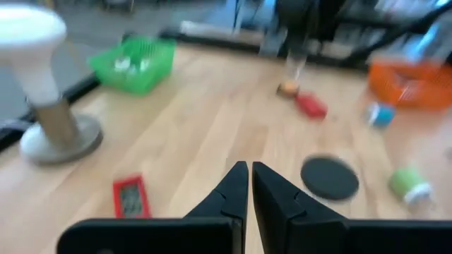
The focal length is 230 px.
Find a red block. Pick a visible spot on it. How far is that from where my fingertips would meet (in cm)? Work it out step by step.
Where the fingertips would meet: pixel (249, 169), depth ≈ 11.0 cm
Red block: pixel (131, 195), depth ≈ 26.0 cm
Forward = object depth - fingertip depth = 26.0 - 11.0 = 15.0 cm
Right of the fingertips ≈ -12.1 cm
Down from the fingertips ≈ 5.7 cm
Straight-line distance = √(forward² + right² + down²) = √(15.0² + (-12.1)² + 5.7²) = 20.1 cm
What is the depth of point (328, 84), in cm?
52.0
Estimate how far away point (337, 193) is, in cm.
29.0
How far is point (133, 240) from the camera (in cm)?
3.6
